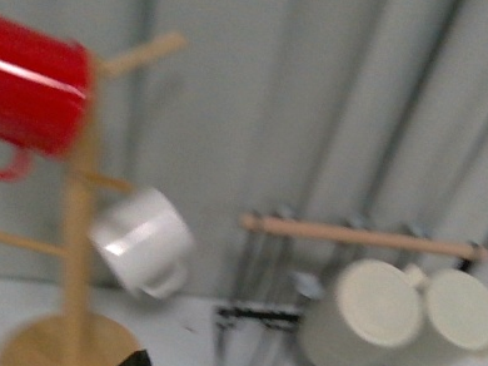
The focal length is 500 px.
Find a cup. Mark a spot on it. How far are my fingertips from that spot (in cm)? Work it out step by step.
Where the fingertips would meet: at (321, 356), depth ≈ 10.2 cm
Cup: at (140, 236), depth ≈ 38.9 cm
Ahead = object depth - fingertip depth = 38.9 - 10.2 = 28.7 cm
Right of the fingertips ≈ -11.6 cm
Down from the fingertips ≈ -3.3 cm
Total distance = √(ahead² + right² + down²) = √(28.7² + (-11.6)² + (-3.3)²) = 31.1 cm
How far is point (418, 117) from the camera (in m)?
0.448
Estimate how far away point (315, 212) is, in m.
0.498
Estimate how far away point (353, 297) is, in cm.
40.1
